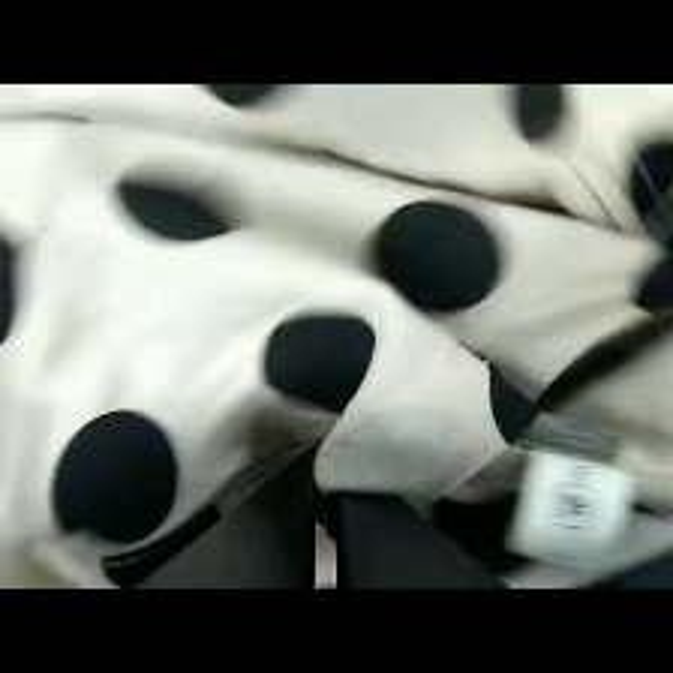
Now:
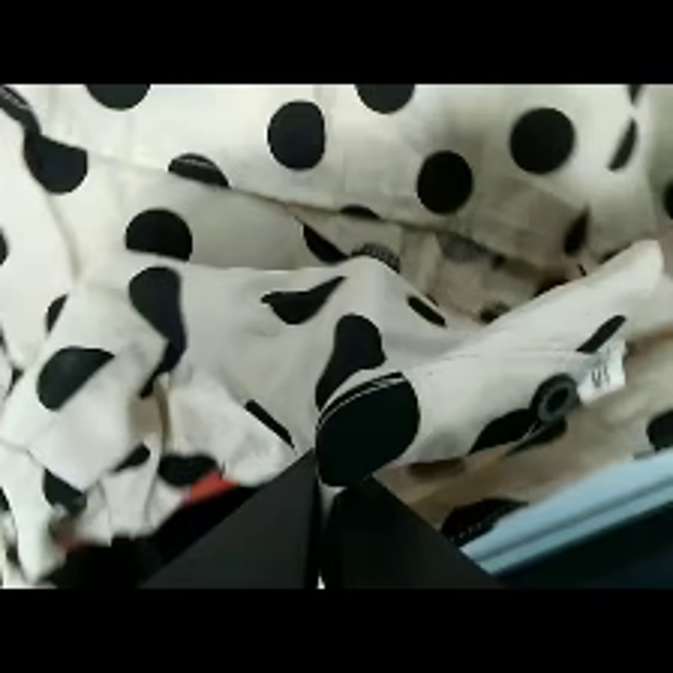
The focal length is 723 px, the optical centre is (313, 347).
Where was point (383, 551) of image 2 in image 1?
on the gripper
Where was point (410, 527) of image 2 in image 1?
on the gripper
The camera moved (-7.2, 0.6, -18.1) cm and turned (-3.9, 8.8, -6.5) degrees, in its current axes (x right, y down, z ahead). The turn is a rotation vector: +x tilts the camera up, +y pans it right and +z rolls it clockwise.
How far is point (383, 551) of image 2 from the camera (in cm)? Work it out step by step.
In image 1: it moves with the camera, so can't triangulate
Depth by eye ≈ 11.4 cm
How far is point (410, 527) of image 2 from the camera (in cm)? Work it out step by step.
In image 1: it moves with the camera, so can't triangulate
Depth by eye ≈ 12.2 cm
